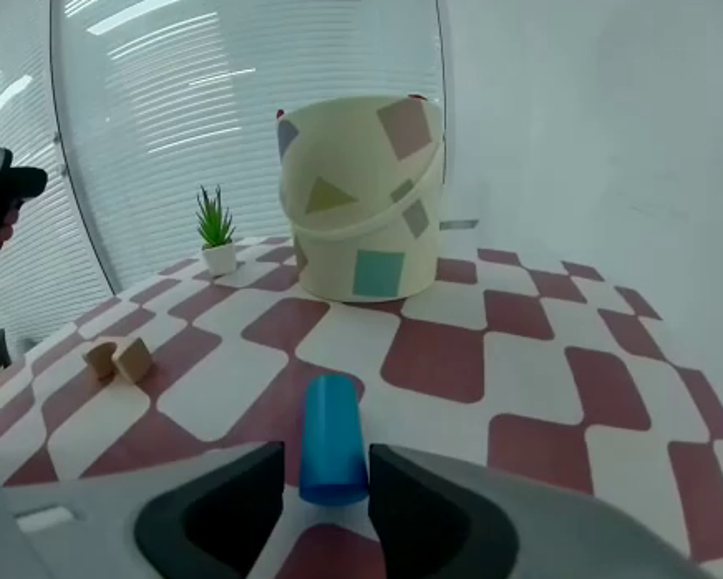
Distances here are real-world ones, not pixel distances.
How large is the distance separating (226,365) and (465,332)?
20.5 centimetres

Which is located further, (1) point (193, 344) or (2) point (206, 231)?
(2) point (206, 231)

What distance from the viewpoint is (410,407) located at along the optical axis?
14.6cm

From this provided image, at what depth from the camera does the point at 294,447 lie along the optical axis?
12.0 cm

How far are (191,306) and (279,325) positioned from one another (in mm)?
141

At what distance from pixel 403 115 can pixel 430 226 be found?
0.348 ft

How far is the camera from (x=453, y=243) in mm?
754

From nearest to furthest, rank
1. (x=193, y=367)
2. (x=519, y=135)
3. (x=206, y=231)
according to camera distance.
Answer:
(x=193, y=367)
(x=206, y=231)
(x=519, y=135)

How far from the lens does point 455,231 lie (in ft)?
2.422

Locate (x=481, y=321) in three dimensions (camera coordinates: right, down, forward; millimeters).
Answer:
(114, 28, 227)

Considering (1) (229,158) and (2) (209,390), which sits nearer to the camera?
(2) (209,390)

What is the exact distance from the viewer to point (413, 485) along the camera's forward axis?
6.2 centimetres

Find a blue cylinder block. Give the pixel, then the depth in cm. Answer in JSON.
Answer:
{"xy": [335, 432], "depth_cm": 9.8}

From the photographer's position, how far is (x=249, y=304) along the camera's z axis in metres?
0.269

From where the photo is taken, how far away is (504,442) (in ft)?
0.392

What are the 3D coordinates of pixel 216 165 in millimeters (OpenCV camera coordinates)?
(-368, -339, 571)

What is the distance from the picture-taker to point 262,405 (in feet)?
0.477

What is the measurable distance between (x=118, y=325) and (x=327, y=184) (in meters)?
0.310
